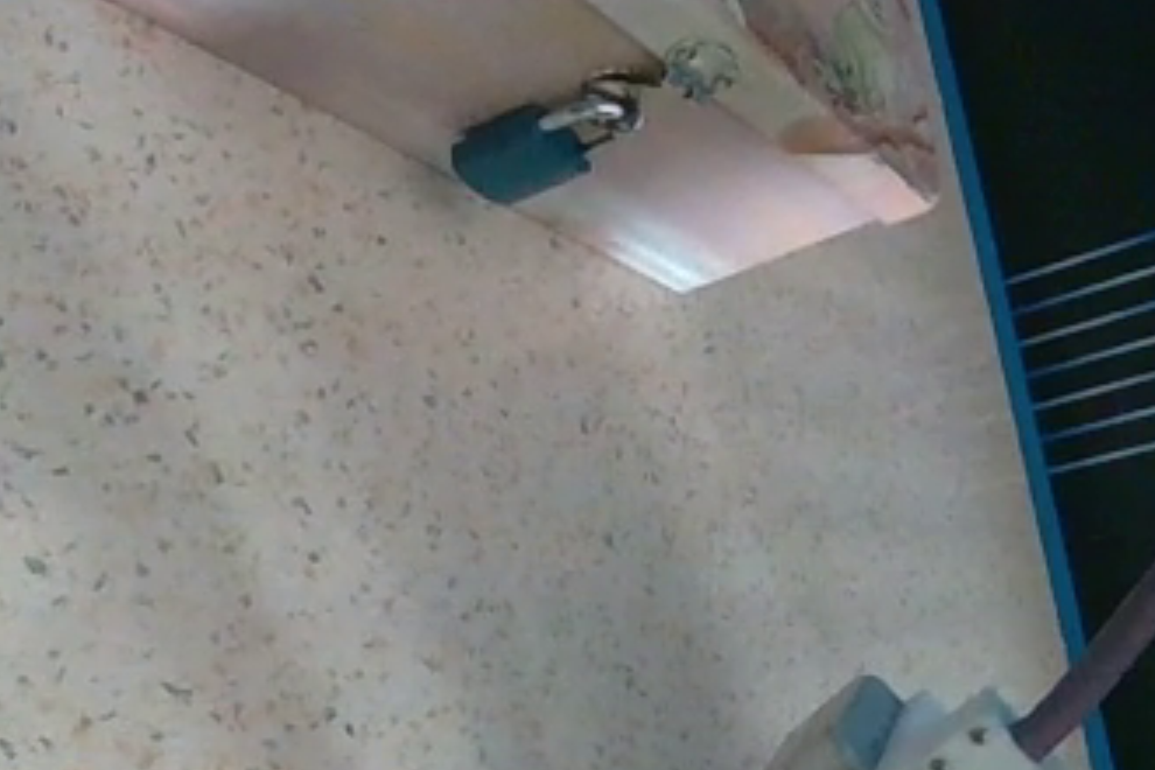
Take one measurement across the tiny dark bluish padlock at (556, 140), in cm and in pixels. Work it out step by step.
Real size: about 4.6 cm
Endpoints: (460, 178), (639, 108)
Apparent size = sqrt((639 - 460)^2 + (178 - 108)^2) = 192 px
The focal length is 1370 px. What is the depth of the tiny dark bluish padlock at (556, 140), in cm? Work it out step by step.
Distance from the camera = focal length * real size / apparent size = 1370 * 4.6 / 192 = 32.8 cm
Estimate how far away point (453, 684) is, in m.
0.303
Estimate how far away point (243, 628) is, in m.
0.258
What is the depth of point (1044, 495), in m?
0.729
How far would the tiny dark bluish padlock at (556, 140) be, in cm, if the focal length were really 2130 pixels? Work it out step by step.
Distance from the camera = focal length * real size / apparent size = 2130 * 4.6 / 192 = 51.0 cm
